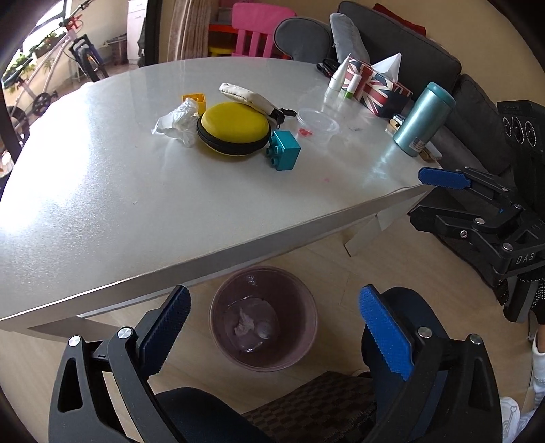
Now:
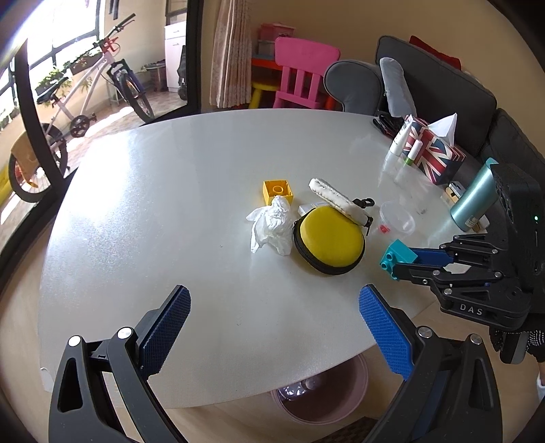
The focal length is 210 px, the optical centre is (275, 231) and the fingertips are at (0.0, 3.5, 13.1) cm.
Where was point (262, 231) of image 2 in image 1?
[168, 124]
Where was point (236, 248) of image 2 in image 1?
[148, 146]
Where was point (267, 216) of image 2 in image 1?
[175, 113]
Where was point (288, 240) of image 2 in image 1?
[193, 132]
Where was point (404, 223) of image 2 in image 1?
[327, 127]
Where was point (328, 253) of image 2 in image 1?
[227, 132]
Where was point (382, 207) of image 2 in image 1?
[301, 113]
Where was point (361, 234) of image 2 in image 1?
[266, 122]
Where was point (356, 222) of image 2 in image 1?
[259, 111]
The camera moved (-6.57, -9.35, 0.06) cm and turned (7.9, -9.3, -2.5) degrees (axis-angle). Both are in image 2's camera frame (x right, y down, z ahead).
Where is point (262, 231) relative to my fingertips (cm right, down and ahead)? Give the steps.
In image 1: (168, 124)
Lens distortion: too large to triangulate
Depth by eye ≈ 21.6 cm
Right of the camera = (x − centre x) × depth / focal length = (262 − 275) × 21.6 / 210 = -1.3 cm
Down from the camera = (y − centre y) × depth / focal length = (231 − 231) × 21.6 / 210 = 0.0 cm
From the fingertips = (right, down, depth) − fingertips = (-1.3, 0.0, 21.6) − (0.0, 3.5, 13.1) = (-1.3, -3.5, 8.5) cm
Would the fingertips close on that exact spot? no
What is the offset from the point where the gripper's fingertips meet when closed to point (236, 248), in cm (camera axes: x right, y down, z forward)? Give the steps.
In image 1: (148, 146)
Lens distortion: too large to triangulate
Depth by eye ≈ 23.0 cm
Right of the camera = (x − centre x) × depth / focal length = (236 − 275) × 23.0 / 210 = -4.3 cm
Down from the camera = (y − centre y) × depth / focal length = (248 − 231) × 23.0 / 210 = 1.9 cm
From the fingertips = (right, down, depth) − fingertips = (-4.3, 1.9, 23.0) − (0.0, 3.5, 13.1) = (-4.3, -1.6, 9.9) cm
Would the fingertips close on that exact spot? no
